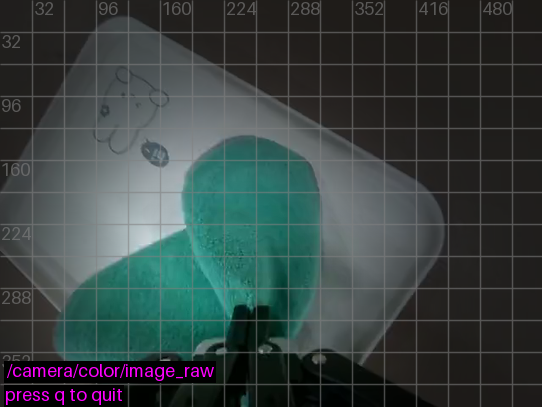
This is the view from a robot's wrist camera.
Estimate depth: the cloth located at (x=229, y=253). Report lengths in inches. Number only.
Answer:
6.3
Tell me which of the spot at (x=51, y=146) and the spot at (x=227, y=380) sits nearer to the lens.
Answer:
spot at (x=227, y=380)
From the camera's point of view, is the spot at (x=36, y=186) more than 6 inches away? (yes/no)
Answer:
Yes.
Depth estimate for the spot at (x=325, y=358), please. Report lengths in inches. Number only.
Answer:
4.0
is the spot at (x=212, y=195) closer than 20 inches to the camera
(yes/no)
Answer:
Yes.
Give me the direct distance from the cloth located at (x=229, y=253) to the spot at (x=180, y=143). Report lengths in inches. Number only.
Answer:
4.8
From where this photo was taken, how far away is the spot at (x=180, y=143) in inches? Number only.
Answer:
9.7
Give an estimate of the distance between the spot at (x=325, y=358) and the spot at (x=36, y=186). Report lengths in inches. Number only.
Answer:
11.4
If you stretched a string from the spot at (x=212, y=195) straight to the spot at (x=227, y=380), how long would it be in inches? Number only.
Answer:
3.9
